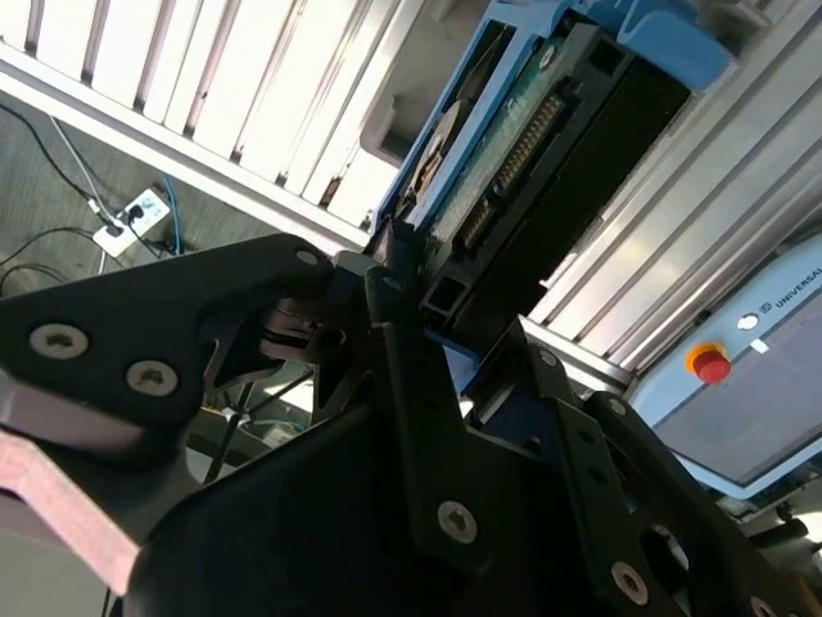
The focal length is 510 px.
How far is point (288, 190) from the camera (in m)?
0.43
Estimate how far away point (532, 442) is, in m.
0.10
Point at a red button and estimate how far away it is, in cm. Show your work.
Location: (712, 366)
Edges: (699, 354), (723, 378)
Span in pixels = √((723 − 699)² + (378 − 354)²) = 34 px
Physical span ≈ 3.0 cm
Distance from the camera = focal length × physical span ÷ span in pixels = 510 × 3.0 ÷ 34 = 45.0 cm
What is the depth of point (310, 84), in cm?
38.7
